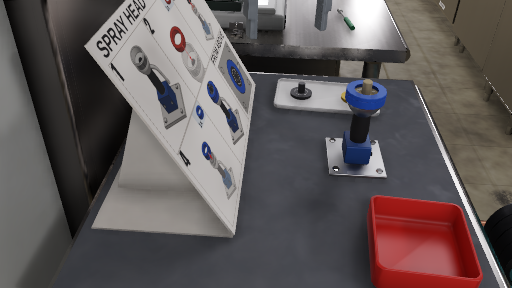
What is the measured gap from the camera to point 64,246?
2.371 feet

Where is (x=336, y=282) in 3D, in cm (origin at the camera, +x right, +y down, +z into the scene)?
(9.7, 16.7, 56.9)

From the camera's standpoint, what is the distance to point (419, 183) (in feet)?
2.38

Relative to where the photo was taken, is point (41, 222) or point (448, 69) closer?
point (41, 222)

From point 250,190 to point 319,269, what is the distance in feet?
0.56

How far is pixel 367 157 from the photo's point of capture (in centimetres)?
74.0

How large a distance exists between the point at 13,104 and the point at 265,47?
0.59 meters

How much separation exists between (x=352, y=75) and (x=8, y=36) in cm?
253.1

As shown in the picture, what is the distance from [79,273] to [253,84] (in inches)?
20.28

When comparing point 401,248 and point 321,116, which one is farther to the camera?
point 321,116

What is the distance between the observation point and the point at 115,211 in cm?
65.5

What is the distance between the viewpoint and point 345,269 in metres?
0.58

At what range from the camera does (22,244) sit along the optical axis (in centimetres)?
59.9

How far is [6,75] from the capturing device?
1.781 feet

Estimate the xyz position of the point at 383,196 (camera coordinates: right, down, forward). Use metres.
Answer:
(0.173, 0.071, 0.638)

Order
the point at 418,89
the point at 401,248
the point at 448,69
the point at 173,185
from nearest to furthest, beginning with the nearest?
1. the point at 401,248
2. the point at 173,185
3. the point at 418,89
4. the point at 448,69

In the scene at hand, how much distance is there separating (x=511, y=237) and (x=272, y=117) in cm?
49.8

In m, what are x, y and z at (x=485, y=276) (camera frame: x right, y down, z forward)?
(0.283, 0.164, 0.581)

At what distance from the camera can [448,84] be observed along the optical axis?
2829 millimetres

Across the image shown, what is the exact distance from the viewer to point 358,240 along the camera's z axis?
2.052ft

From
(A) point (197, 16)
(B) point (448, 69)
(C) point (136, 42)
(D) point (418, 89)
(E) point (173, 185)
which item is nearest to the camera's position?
(C) point (136, 42)

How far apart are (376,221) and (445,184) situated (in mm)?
153

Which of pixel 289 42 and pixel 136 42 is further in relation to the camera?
pixel 289 42
